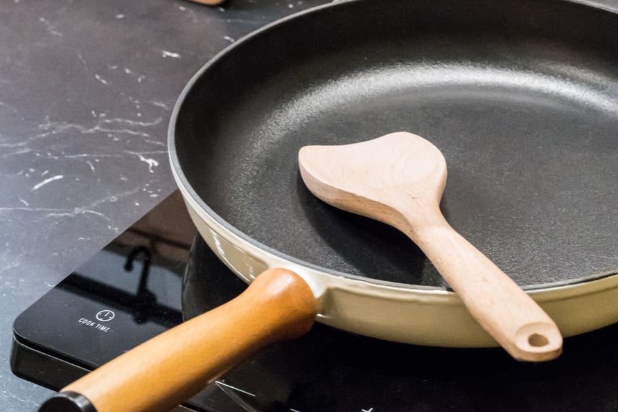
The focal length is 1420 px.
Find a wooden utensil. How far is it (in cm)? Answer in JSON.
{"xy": [415, 212], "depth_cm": 67.5}
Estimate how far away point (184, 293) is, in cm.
71.5
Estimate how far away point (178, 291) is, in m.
0.719
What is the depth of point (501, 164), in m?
0.796
